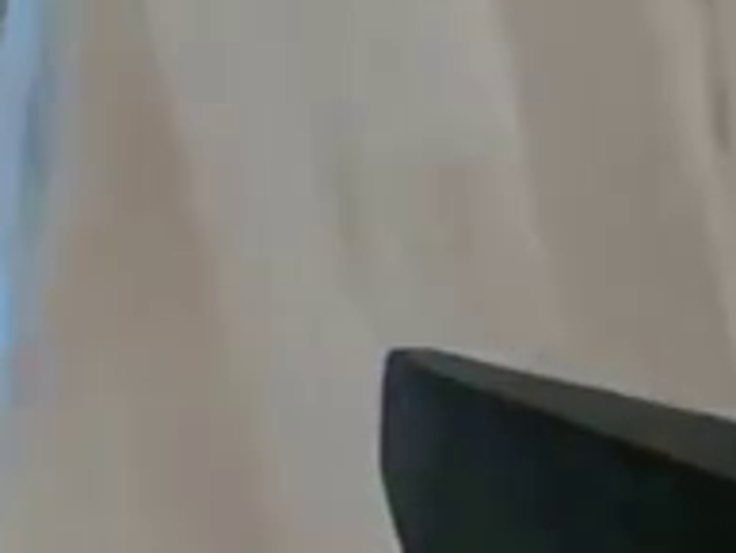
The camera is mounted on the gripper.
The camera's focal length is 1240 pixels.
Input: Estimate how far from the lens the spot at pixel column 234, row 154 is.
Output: 31.5cm
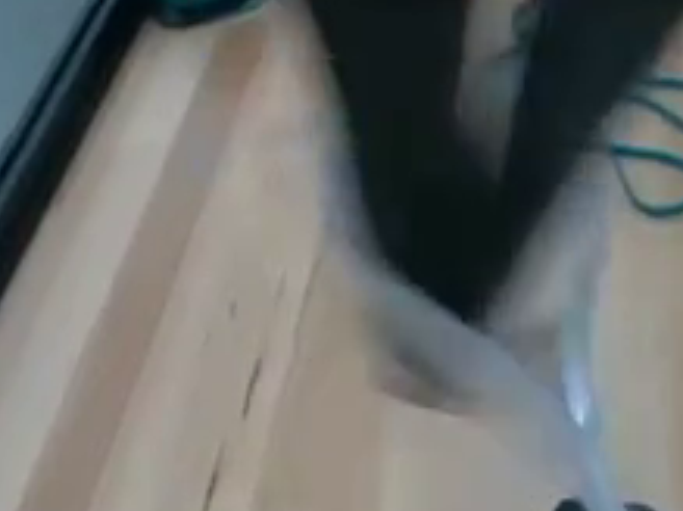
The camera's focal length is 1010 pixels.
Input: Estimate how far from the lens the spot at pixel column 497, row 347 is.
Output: 12.1cm
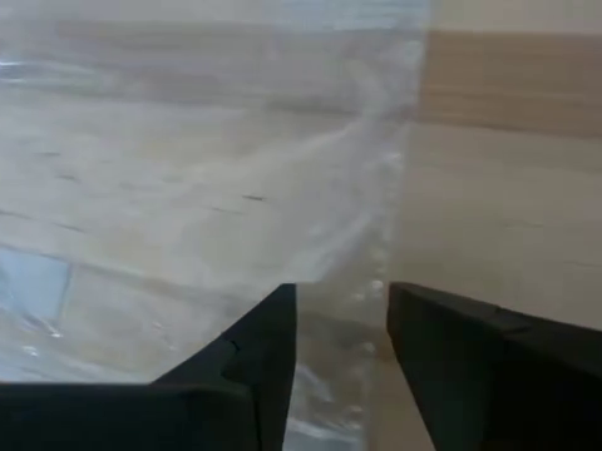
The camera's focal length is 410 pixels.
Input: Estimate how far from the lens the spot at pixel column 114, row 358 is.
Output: 12.6cm
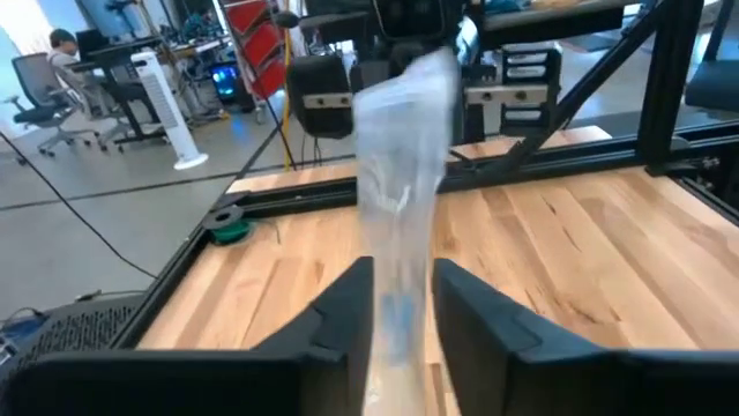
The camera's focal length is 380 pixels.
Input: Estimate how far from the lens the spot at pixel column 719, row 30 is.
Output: 157.6cm
